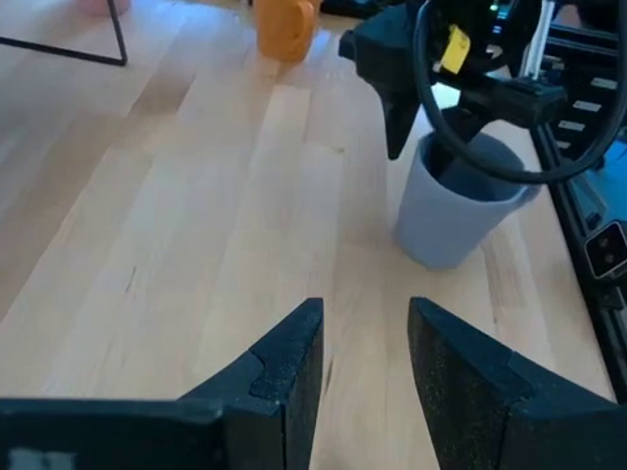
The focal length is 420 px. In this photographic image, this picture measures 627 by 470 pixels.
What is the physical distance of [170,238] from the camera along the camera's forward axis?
0.370 metres

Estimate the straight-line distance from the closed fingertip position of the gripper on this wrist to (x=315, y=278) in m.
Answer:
0.256

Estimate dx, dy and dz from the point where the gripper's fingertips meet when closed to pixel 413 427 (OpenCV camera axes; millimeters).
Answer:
(59, 118, 190)

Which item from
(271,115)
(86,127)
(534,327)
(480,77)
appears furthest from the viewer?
(271,115)

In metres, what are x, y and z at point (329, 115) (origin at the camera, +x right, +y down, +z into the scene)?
(0.020, -0.143, 0.507)

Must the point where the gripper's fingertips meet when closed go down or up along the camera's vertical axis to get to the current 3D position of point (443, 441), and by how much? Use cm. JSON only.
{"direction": "down", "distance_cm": 2.0}

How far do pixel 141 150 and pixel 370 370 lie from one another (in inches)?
12.08

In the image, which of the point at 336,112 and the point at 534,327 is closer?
the point at 534,327

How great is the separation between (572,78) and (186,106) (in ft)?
2.092

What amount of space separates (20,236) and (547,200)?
1.717 feet

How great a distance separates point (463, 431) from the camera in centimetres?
7.2

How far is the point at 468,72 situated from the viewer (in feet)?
0.968

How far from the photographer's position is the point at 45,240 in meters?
0.353

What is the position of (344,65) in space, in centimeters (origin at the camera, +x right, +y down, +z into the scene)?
(4.2, -23.2, 57.9)

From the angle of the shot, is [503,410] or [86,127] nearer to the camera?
[503,410]

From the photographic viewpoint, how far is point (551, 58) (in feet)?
2.258

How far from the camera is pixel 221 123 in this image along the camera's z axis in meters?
0.472

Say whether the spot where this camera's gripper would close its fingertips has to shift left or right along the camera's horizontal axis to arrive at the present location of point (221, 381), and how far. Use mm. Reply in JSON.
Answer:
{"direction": "left", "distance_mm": 27}

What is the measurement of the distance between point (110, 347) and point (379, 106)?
0.406 meters

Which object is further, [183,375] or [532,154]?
[532,154]

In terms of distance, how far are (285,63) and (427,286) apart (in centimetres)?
36.1

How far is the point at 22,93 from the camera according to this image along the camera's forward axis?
460 mm

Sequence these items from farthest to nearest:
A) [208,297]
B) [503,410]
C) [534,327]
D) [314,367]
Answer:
[534,327] → [208,297] → [314,367] → [503,410]

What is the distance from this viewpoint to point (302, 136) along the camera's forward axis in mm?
478

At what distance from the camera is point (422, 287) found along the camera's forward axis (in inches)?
14.71

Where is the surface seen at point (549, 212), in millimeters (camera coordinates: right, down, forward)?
(261, -25, 459)

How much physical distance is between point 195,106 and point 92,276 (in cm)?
23.5
